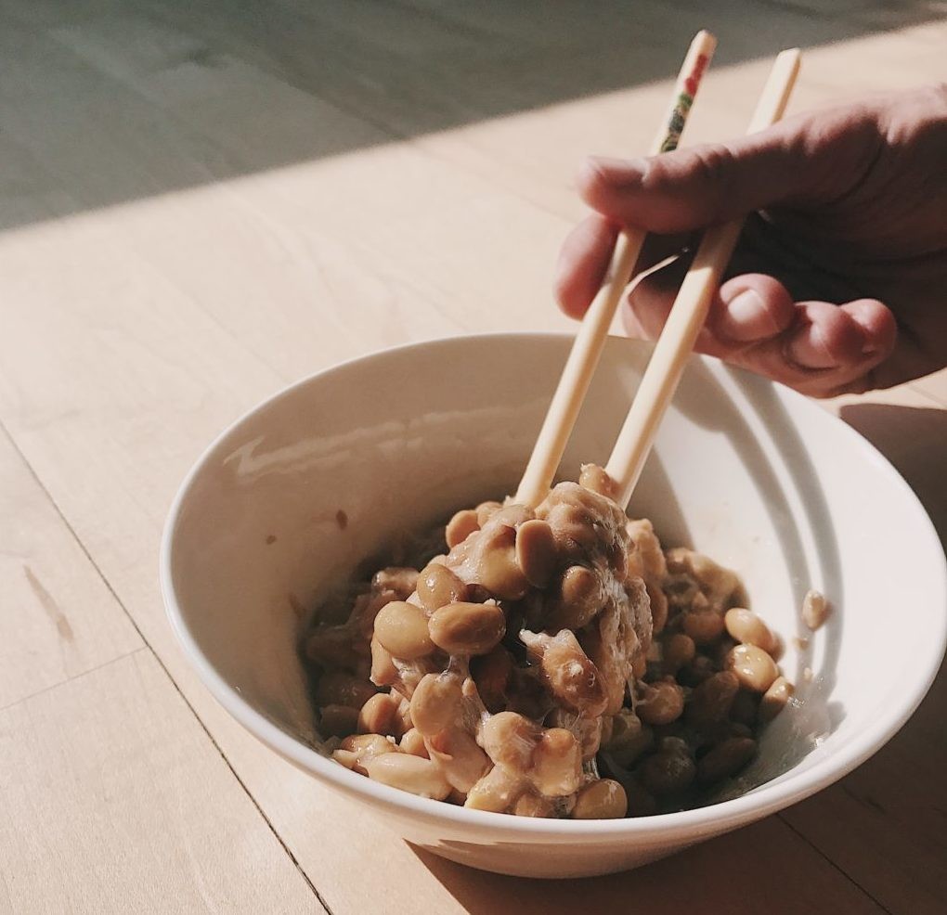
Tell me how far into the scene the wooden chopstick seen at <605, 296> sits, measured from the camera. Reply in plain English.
Somewhere near 0.364 m.
